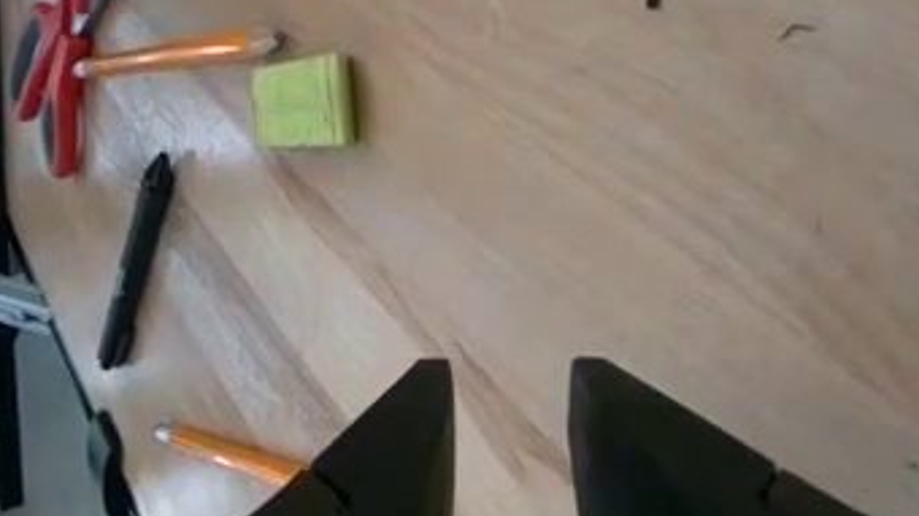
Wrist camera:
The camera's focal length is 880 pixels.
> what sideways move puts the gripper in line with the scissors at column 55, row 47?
16.9 centimetres to the left
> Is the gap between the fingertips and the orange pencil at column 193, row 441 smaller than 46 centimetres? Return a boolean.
True
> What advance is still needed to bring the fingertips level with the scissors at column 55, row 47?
28.5 centimetres
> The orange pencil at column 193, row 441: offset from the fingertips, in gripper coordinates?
9.1 centimetres to the left, 11.5 centimetres down and 16.6 centimetres forward
